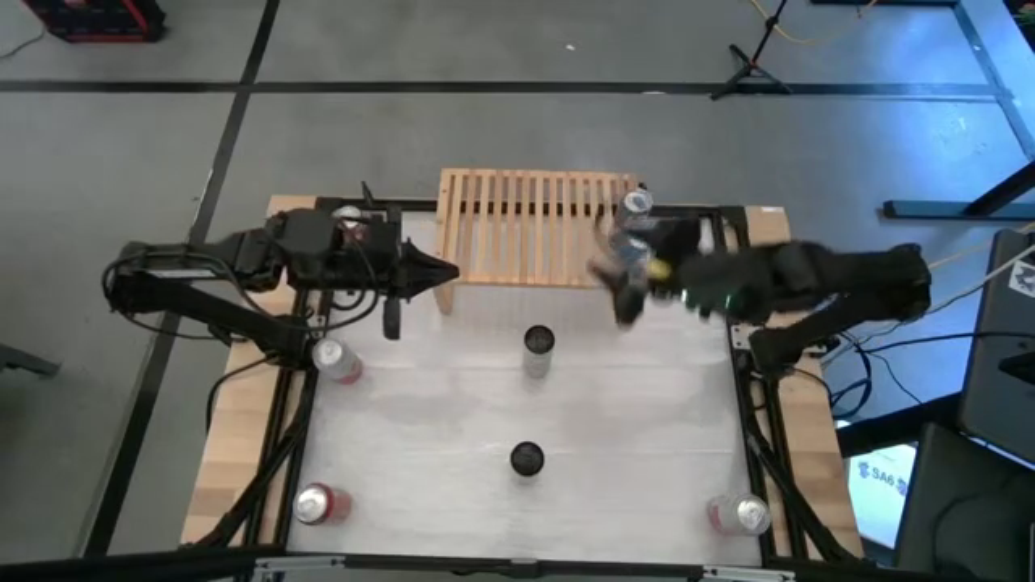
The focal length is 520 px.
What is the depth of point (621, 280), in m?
0.63
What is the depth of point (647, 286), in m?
0.64
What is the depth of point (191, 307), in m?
0.79
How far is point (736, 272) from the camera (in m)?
0.52
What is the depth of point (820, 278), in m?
0.55
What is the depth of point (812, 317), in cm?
82.6
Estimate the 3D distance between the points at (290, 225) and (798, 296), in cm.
56.0
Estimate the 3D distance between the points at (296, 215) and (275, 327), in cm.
40.2
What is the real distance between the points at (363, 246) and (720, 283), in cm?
40.8
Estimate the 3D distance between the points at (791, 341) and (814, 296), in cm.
36.2
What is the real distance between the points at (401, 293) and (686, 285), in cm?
35.1
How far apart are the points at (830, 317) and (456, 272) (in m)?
0.58
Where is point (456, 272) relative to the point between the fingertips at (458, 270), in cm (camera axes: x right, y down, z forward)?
-0.1, 0.2, -0.8
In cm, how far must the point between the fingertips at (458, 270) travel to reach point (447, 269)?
1.8
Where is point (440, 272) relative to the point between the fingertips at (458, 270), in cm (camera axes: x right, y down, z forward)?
-2.1, 0.3, -1.8
